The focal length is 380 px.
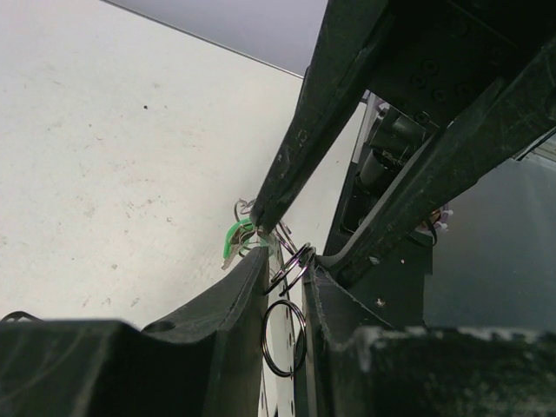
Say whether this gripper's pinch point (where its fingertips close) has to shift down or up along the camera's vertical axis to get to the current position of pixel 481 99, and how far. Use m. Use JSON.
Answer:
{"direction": "up", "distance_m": 0.048}

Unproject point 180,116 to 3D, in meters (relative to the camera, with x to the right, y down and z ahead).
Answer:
(-0.139, -0.131, 0.547)

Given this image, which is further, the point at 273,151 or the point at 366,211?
the point at 273,151

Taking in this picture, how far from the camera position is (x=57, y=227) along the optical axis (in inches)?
15.38

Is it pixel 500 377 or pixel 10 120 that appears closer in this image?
pixel 500 377

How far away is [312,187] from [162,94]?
26.7 cm

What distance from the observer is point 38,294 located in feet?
1.124

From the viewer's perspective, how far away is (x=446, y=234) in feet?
1.667

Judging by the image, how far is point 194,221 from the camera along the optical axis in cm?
43.3

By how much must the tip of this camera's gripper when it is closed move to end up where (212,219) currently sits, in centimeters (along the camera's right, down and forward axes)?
(-7.8, -0.6, 29.0)

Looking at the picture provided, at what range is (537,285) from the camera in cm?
48.4

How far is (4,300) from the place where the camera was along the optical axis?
1.095ft

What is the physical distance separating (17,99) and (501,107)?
0.576 metres

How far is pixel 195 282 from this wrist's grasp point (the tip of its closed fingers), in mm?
254

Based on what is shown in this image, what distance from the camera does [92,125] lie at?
497 mm

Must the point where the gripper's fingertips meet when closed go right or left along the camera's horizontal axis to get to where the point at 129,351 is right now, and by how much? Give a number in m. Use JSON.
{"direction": "left", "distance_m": 0.017}

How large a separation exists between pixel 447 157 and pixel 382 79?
59 mm

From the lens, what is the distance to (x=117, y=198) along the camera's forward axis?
1.412 feet

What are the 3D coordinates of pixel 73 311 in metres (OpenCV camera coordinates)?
(-0.181, 0.091, 0.339)

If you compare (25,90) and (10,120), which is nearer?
(10,120)

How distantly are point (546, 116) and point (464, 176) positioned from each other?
0.024 meters

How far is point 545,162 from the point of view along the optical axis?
0.708 metres

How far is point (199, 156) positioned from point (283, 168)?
0.408m

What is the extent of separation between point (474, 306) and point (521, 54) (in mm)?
404

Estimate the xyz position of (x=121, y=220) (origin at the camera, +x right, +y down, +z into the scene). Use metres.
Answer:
(-0.168, 0.013, 0.412)

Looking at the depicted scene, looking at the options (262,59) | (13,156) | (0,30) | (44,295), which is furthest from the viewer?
(262,59)

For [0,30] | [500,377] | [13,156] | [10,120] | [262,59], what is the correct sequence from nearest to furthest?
[500,377], [13,156], [10,120], [0,30], [262,59]
